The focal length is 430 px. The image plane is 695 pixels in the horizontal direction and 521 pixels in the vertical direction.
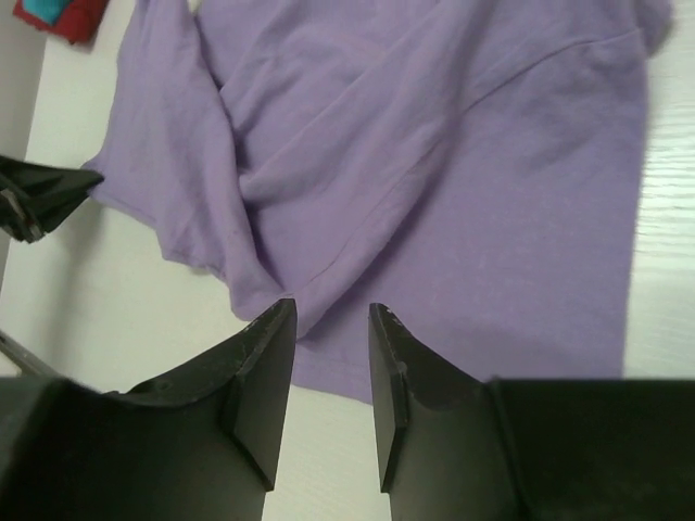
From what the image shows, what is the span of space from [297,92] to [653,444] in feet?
1.05

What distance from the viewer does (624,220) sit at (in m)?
0.18

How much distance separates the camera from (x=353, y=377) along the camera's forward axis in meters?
0.26

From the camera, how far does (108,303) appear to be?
0.45 m

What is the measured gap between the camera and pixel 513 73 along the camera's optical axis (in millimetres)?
216

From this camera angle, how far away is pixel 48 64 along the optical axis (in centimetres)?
65.5

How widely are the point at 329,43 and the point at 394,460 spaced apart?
0.978 feet

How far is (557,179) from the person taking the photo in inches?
7.83

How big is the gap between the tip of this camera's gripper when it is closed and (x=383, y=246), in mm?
109

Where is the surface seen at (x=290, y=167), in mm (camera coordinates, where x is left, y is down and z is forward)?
(41, -71, 306)

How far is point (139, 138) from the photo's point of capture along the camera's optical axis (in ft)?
1.48

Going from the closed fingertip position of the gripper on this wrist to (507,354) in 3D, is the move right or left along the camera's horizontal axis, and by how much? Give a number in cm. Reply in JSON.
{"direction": "right", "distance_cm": 8.3}

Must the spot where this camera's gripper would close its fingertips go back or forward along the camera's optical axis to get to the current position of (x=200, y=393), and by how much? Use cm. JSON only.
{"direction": "back", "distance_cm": 7.9}

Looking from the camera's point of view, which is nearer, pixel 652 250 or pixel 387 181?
pixel 652 250

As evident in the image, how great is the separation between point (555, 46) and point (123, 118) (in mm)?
454

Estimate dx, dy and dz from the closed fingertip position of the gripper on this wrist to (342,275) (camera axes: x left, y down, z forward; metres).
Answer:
(-0.003, -0.012, 0.101)

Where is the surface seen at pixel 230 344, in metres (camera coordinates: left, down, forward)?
(0.028, 0.019, 0.102)

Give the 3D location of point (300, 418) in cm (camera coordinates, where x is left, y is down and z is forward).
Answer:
(3.1, 9.9, 27.7)

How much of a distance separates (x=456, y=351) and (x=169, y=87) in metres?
0.38

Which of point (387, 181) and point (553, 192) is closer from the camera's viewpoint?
point (553, 192)

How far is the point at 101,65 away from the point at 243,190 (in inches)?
14.26

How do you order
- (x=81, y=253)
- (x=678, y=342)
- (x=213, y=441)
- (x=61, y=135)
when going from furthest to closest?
(x=61, y=135) → (x=81, y=253) → (x=678, y=342) → (x=213, y=441)

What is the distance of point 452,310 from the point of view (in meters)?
0.22

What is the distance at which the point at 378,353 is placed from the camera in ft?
0.34

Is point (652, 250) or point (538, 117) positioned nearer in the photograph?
point (652, 250)

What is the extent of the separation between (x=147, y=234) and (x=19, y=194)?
0.14m

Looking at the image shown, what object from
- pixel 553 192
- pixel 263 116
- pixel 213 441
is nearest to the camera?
pixel 213 441
